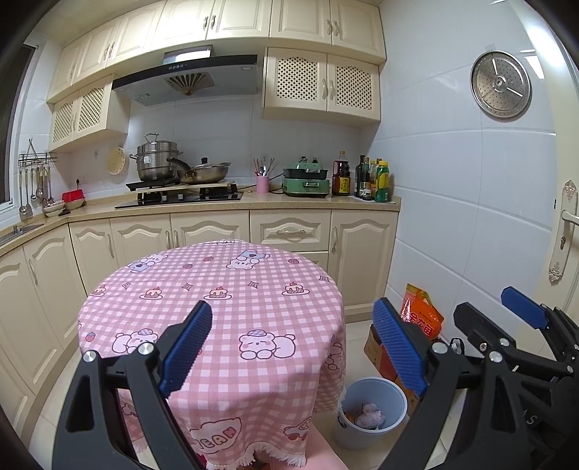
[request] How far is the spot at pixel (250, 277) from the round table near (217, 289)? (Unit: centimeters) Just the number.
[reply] 8.4
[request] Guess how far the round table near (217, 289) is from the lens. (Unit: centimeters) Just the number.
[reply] 43.1
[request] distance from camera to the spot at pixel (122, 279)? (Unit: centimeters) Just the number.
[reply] 42.9
